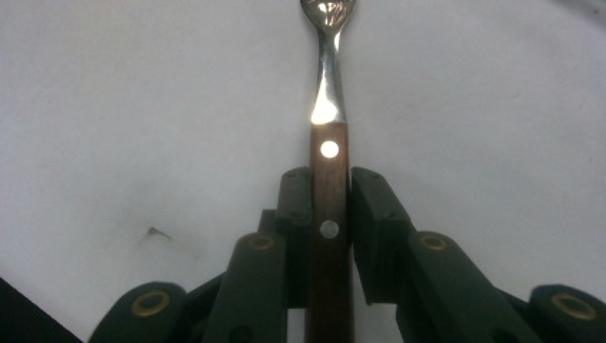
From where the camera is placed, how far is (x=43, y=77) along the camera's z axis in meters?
0.13

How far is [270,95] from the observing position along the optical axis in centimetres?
12.5

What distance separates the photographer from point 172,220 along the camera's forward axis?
118 mm

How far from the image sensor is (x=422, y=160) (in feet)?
0.39

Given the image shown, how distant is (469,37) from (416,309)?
0.12 m

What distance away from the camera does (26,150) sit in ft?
0.40

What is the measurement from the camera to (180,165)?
121mm

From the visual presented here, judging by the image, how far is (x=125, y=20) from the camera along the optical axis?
132mm

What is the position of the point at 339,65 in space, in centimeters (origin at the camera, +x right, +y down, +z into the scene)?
(1.5, -4.2, 12.3)

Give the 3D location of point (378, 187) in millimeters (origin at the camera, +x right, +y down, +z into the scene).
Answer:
(20, 4, 83)

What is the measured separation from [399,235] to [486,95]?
0.287ft

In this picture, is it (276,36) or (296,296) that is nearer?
(296,296)

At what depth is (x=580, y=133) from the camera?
12.1 cm

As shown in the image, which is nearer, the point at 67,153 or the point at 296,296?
the point at 296,296

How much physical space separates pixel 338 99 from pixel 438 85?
0.167 feet

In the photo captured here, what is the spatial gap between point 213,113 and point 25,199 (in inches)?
3.16

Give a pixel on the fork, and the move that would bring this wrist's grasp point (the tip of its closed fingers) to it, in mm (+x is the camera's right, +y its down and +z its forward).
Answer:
(329, 107), offset (0, -27, -15)
